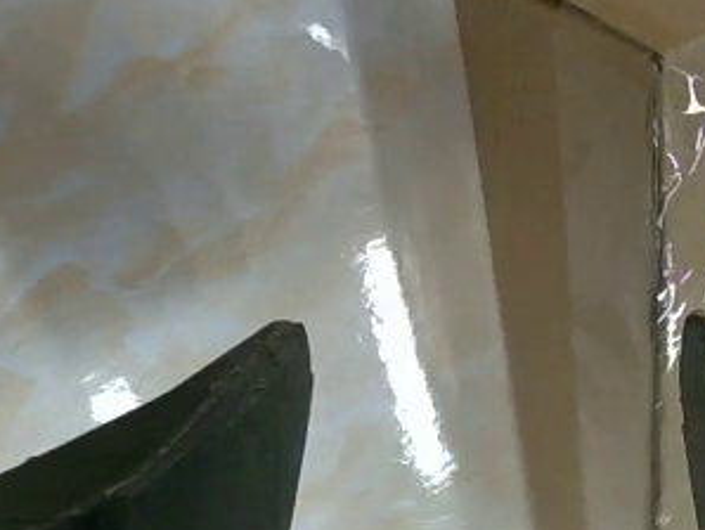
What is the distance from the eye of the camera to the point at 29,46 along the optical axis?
131mm

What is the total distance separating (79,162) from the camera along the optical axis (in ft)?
0.47

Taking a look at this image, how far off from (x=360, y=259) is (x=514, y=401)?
0.225 ft

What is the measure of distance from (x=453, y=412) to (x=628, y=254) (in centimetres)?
8.2

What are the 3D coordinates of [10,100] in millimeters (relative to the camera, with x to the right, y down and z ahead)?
(-47, -23, 134)

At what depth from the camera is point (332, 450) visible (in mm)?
203

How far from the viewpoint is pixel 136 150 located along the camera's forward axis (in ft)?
0.48

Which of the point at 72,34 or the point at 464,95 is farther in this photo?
the point at 464,95

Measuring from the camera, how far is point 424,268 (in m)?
0.19

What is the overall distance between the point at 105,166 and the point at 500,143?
0.07m

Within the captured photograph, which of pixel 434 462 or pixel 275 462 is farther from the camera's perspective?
pixel 434 462

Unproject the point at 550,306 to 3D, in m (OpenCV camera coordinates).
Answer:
(0.039, 0.008, 0.181)

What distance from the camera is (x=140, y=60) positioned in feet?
0.46

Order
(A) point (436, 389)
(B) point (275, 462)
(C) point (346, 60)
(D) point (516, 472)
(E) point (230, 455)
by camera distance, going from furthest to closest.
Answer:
1. (D) point (516, 472)
2. (A) point (436, 389)
3. (C) point (346, 60)
4. (B) point (275, 462)
5. (E) point (230, 455)

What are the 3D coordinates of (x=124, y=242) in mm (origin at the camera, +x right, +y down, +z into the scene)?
(-36, -4, 153)

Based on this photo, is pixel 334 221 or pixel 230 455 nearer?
pixel 230 455

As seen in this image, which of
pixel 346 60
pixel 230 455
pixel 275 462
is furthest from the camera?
pixel 346 60

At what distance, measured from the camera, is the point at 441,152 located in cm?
17.6

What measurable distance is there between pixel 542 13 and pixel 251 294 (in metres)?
0.07

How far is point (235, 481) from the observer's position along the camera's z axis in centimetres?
11.0

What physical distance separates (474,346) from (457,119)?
0.06 meters

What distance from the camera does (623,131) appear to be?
0.13m

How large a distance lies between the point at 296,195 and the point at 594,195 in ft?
0.17
